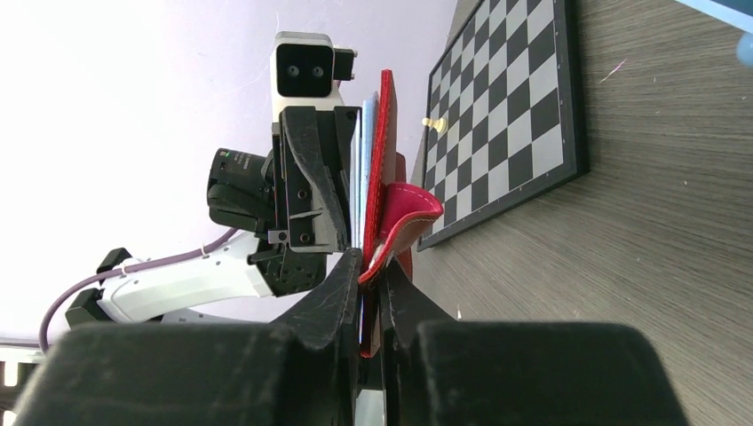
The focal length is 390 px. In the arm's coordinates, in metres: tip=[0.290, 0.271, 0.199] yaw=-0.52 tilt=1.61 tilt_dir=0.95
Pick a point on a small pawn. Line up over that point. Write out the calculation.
Small pawn: at (438, 124)
Spot straight below the gripper: (722, 333)
Gap right in the image: about -0.139 m
Gap up in the image: about 0.386 m
Image right, in the arm's axes = (cos(yaw), sin(yaw)) = (cos(-0.52), sin(-0.52)) = (0.868, -0.497)
Image up, in the arm's axes = (-sin(yaw), cos(yaw)) = (0.497, 0.868)
Move = gap right * image right + gap up * image up = -0.139 * (0.868, -0.497) + 0.386 * (0.497, 0.868) = (0.071, 0.404) m
Goal = tip + move = (0.290, 0.271) + (0.071, 0.404) = (0.361, 0.675) m
Length of the move = sqrt(0.071^2 + 0.404^2) = 0.410 m
Lined up already (within 0.02 m)? 0.410 >= 0.02, so no
